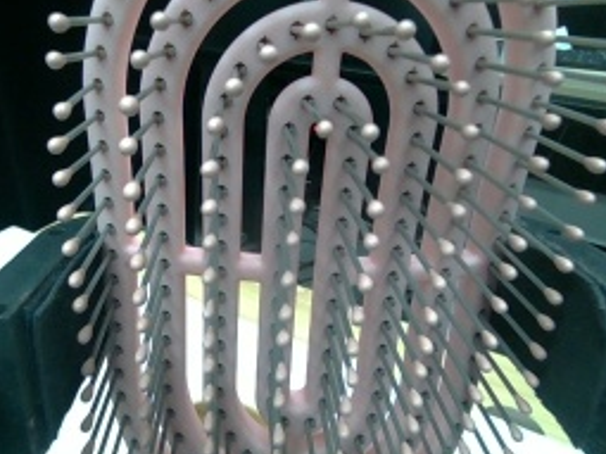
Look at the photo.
Input: Please tell me whether the spot at pixel column 557, row 362 or the spot at pixel column 27, row 129 is farther from the camera. Answer in a sentence.
Output: Between the spot at pixel column 557, row 362 and the spot at pixel column 27, row 129, the greater distance from the camera belongs to the spot at pixel column 27, row 129.
Input: Please report the distance between the lens and the spot at pixel column 1, row 115. (Unit: feet) Answer in a sentence.
Output: The depth of the spot at pixel column 1, row 115 is 4.1 ft.
Input: Give the depth of the spot at pixel column 41, row 5 relative to the camera. (Unit: feet) Answer in a sentence.
Output: The spot at pixel column 41, row 5 is at a depth of 4.1 ft.
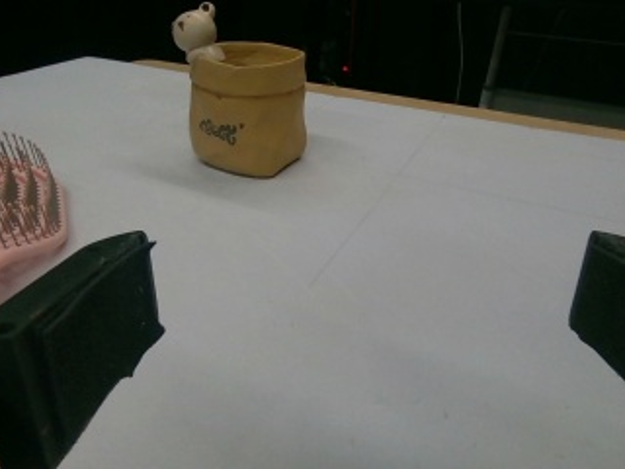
Input: Please tell me whether the spot at pixel column 124, row 124 or the spot at pixel column 73, row 174 is farther from the camera. Answer in a sentence.
Output: Between the spot at pixel column 124, row 124 and the spot at pixel column 73, row 174, the greater distance from the camera belongs to the spot at pixel column 124, row 124.
Input: Please report the distance between the lens and the spot at pixel column 610, row 165. (Unit: feet) Answer in a sentence.
Output: The depth of the spot at pixel column 610, row 165 is 1.0 ft.
Input: Give the depth of the spot at pixel column 454, row 329 relative to the camera. (Unit: feet) Answer in a sentence.
Output: The spot at pixel column 454, row 329 is at a depth of 0.6 ft.
